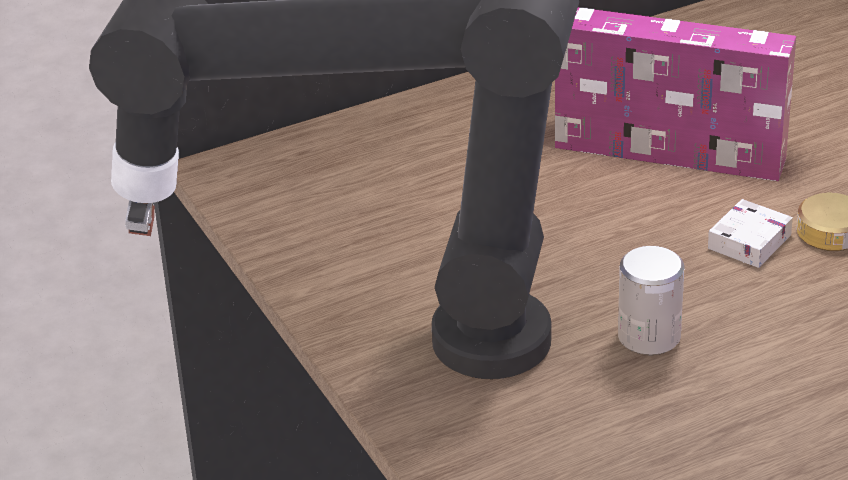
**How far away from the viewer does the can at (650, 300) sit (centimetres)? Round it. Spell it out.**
two hundred thirty centimetres

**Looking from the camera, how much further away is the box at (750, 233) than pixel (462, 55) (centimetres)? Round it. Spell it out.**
forty centimetres

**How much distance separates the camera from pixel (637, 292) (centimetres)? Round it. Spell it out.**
two hundred thirty centimetres

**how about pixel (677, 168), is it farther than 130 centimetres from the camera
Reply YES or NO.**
YES

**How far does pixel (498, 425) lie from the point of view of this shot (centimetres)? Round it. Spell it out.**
two hundred twenty-six centimetres

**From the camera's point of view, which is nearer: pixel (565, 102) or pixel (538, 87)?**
pixel (538, 87)

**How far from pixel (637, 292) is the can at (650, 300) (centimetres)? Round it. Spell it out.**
two centimetres

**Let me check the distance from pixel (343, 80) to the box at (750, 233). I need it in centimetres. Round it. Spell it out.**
sixty-four centimetres

